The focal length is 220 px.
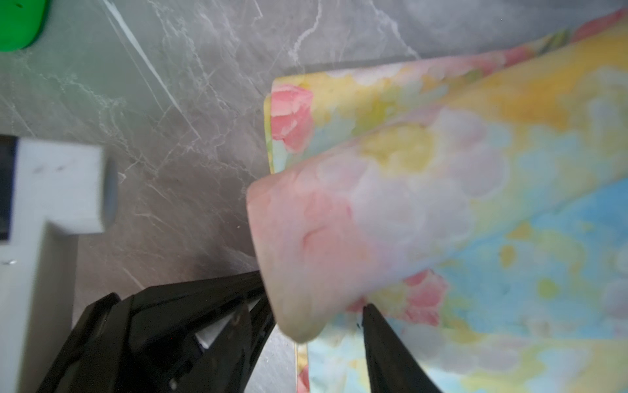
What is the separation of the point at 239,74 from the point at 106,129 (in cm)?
11.6

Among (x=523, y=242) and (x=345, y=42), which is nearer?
(x=523, y=242)

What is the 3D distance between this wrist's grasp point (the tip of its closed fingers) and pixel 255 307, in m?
0.044

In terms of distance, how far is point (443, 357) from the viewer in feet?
0.320

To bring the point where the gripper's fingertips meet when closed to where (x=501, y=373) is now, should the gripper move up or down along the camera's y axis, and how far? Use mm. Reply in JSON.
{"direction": "down", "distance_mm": 22}

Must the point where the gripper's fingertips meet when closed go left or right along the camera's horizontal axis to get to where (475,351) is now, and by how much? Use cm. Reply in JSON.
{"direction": "right", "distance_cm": 7.3}

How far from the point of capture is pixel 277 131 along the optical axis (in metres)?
0.122

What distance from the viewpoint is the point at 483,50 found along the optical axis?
122 millimetres

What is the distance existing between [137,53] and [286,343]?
0.222 m

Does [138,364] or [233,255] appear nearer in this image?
[138,364]

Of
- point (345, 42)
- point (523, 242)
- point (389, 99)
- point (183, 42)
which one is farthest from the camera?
point (183, 42)

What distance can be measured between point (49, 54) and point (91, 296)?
18.8cm

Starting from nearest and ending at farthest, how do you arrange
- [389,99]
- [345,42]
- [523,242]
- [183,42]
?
1. [523,242]
2. [389,99]
3. [345,42]
4. [183,42]

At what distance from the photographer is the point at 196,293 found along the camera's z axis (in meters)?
0.109

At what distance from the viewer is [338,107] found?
0.383 ft

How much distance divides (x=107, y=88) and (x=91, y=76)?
18 millimetres

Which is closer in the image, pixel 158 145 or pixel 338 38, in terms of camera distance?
pixel 338 38

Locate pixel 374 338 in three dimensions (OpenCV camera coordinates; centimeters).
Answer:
(2.5, 5.1, 8.2)

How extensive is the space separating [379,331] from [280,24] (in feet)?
0.546

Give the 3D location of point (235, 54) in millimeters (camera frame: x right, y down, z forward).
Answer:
(-48, -86, 149)

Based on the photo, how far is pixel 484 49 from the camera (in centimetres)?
12.2

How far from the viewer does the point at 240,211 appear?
15.2 centimetres

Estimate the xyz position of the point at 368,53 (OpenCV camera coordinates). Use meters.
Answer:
(0.037, -0.077, 0.133)

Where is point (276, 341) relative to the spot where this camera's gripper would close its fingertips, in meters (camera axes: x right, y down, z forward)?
(-0.020, 0.045, 0.055)

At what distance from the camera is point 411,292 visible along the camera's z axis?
9.4 cm

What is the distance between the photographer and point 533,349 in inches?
3.44

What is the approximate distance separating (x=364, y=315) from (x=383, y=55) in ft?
0.436
